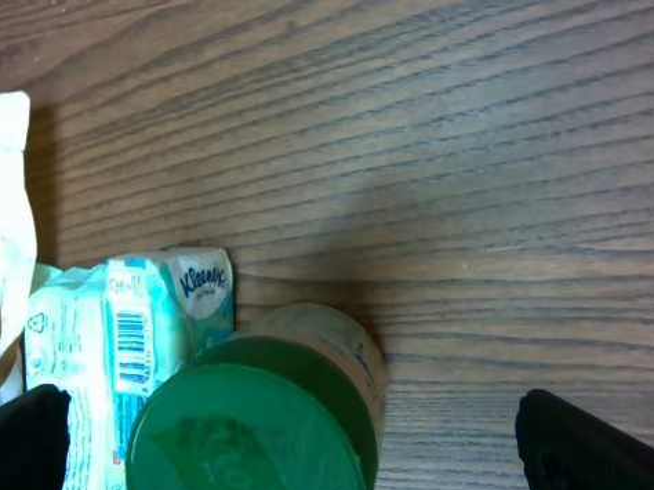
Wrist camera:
### If the arm must stay on the far side of the green-lidded jar at pixel <257, 427> from the teal packet at pixel <129, 316>, which side of the green-lidded jar at pixel <257, 427> should it be on, right or left?
right

### With the origin at the green-lidded jar at pixel <257, 427> and x increasing to the left in the image, is the teal packet at pixel <129, 316>'s x coordinate positive or negative?
positive

